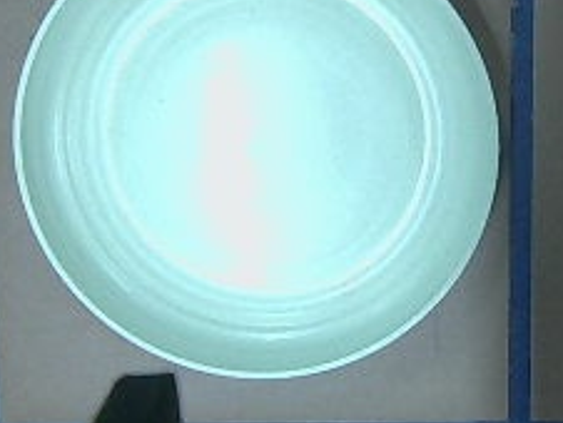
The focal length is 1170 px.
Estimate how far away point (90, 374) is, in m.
0.52
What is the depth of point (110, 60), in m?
0.49
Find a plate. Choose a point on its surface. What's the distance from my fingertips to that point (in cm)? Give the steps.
Where the fingertips would meet: at (530, 396), depth ≈ 15.9 cm
Plate: at (257, 125), depth ≈ 49.5 cm
Ahead = object depth - fingertip depth = 49.5 - 15.9 = 33.6 cm
Right of the fingertips ≈ -9.1 cm
Down from the fingertips ≈ -3.4 cm
Total distance = sqrt(ahead^2 + right^2 + down^2) = sqrt(33.6^2 + (-9.1)^2 + (-3.4)^2) = 35.0 cm
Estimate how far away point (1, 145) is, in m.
0.50
